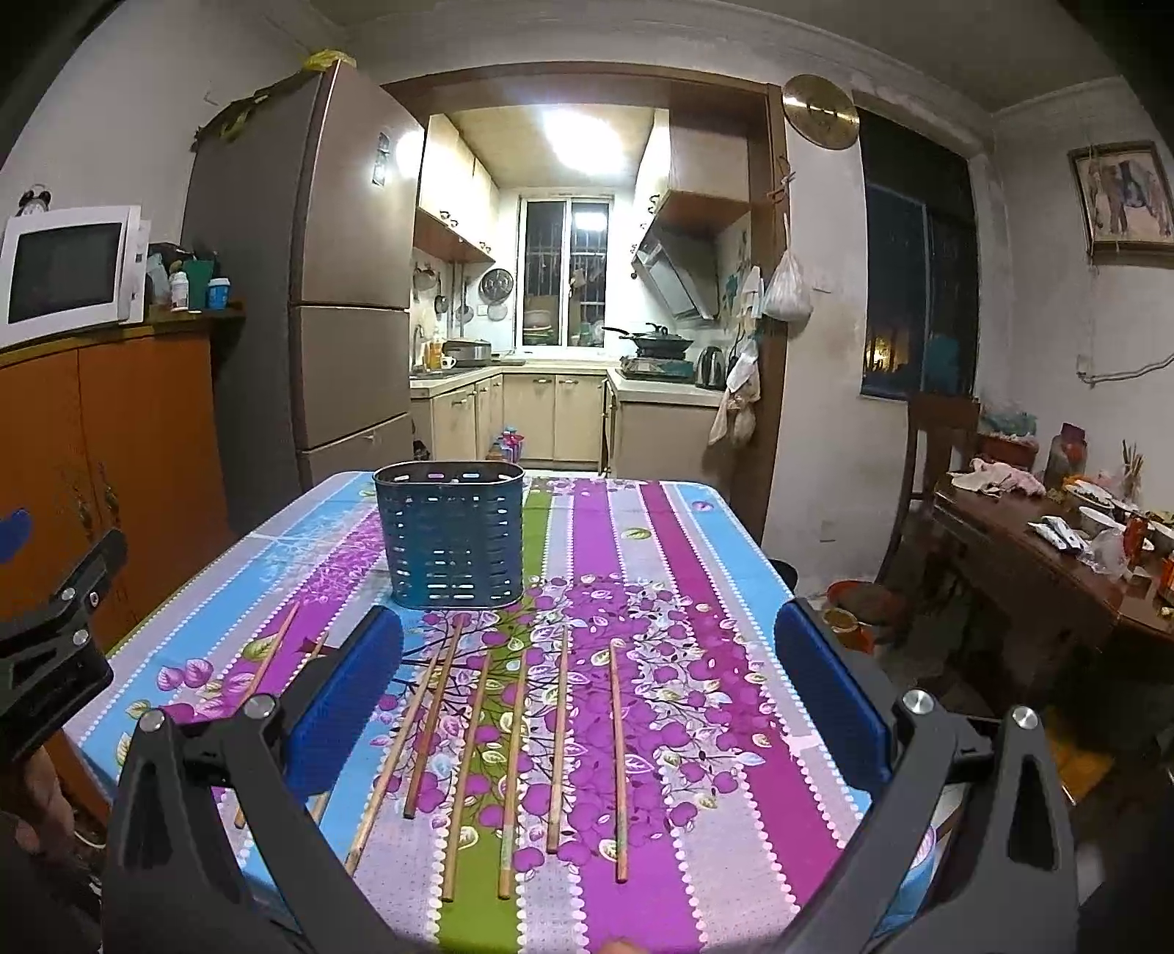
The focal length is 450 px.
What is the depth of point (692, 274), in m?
2.226
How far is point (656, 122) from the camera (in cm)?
179.3
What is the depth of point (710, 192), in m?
1.550
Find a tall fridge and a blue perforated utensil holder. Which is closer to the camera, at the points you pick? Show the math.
Tall fridge: pixel (303, 203), depth ≈ 74.3 cm
Blue perforated utensil holder: pixel (450, 518), depth ≈ 41.6 cm
Compare the depths: 41.6 < 74.3
Closer: blue perforated utensil holder
